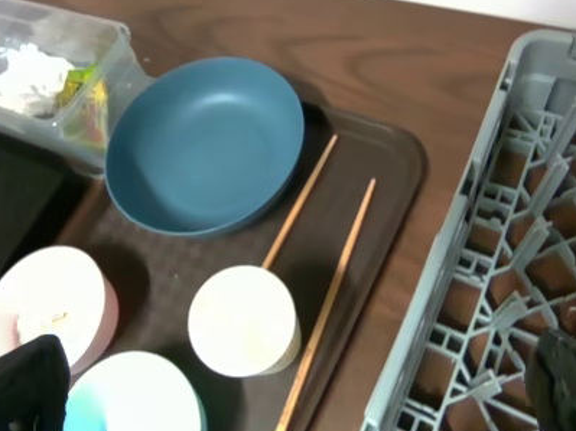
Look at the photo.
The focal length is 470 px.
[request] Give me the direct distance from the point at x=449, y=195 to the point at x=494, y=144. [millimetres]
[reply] approx. 58 mm
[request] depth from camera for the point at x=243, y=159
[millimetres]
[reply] approx. 484 mm
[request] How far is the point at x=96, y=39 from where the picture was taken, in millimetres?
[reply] approx. 514 mm
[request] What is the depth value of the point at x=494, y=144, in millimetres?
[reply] approx. 401 mm
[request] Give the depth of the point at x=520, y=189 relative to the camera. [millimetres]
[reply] approx. 393 mm
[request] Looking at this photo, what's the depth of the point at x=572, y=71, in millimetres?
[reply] approx. 374 mm
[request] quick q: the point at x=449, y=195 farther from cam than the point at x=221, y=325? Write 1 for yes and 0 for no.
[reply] 1
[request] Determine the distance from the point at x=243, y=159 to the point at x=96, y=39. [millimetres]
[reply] approx. 219 mm
